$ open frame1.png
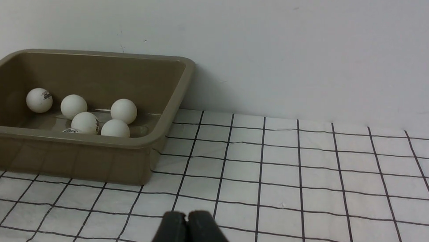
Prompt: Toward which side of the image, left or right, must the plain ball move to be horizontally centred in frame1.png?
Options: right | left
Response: right

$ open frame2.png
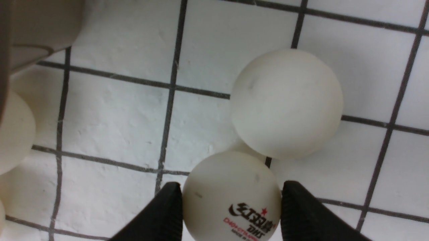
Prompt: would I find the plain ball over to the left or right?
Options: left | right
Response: right

